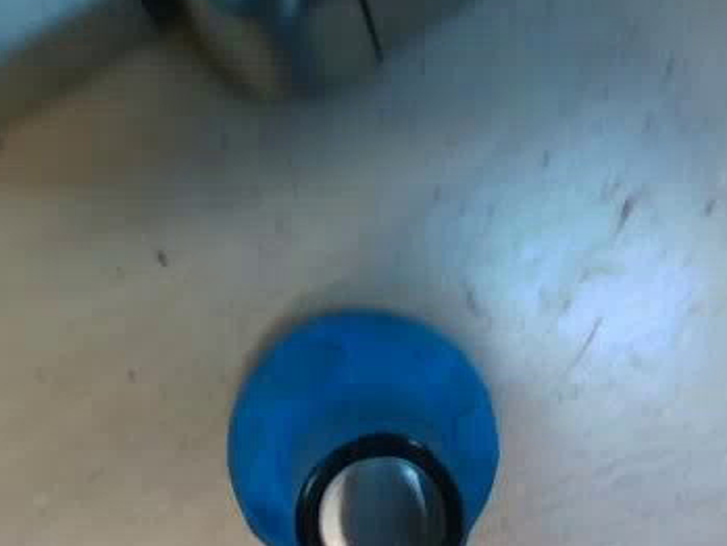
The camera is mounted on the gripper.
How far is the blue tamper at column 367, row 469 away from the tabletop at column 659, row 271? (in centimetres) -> 9.6
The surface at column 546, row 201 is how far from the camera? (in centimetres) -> 25.0
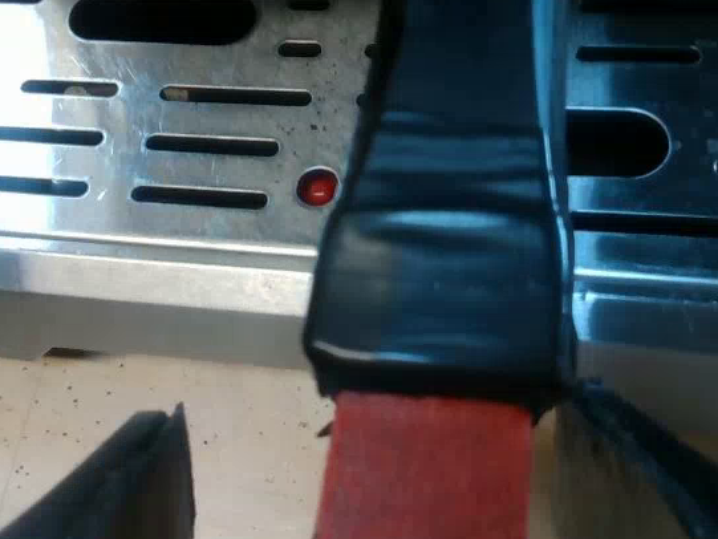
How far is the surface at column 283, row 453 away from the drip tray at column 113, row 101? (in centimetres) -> 11.3
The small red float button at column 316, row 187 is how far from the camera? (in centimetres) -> 21.0
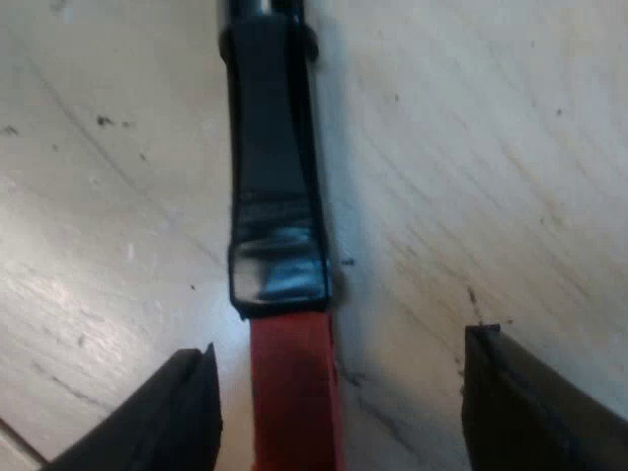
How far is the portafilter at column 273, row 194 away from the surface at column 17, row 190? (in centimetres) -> 8.1
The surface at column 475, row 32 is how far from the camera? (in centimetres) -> 18.5
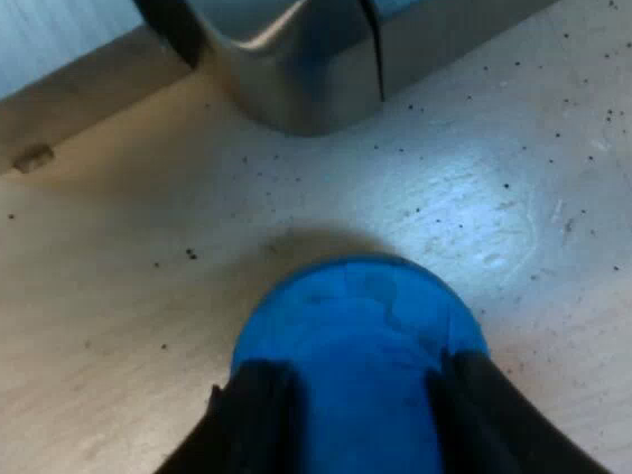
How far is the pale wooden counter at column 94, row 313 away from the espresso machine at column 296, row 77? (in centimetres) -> 8.3
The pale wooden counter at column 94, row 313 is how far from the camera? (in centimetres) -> 16.0
